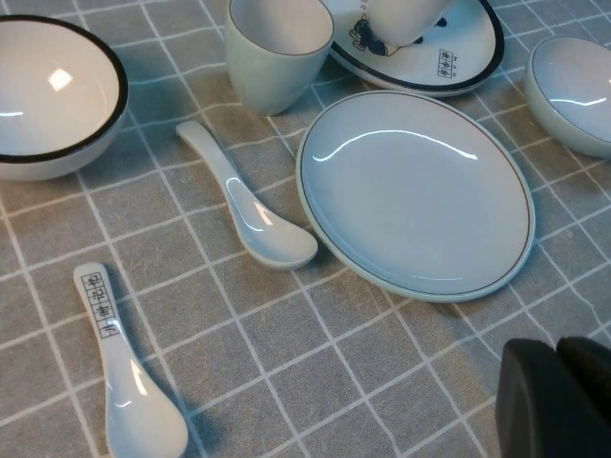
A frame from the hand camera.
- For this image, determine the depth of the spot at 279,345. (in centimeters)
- 34.7cm
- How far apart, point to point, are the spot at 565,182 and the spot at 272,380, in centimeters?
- 30.5cm
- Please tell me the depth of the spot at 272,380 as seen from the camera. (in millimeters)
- 336mm
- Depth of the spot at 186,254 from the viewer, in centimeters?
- 36.3cm
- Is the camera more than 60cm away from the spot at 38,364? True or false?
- False
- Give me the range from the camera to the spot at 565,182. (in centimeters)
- 47.8cm
